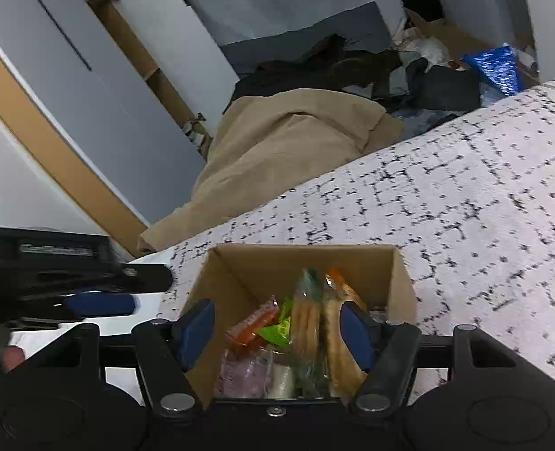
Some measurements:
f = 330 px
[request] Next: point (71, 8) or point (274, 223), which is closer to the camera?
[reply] Point (274, 223)
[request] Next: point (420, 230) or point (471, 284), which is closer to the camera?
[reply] Point (471, 284)
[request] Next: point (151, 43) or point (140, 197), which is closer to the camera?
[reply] Point (140, 197)
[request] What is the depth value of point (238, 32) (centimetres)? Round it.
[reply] 155cm
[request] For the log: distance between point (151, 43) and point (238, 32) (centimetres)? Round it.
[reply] 47cm
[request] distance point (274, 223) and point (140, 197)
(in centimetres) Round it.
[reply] 74cm
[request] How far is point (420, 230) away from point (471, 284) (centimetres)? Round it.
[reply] 8cm
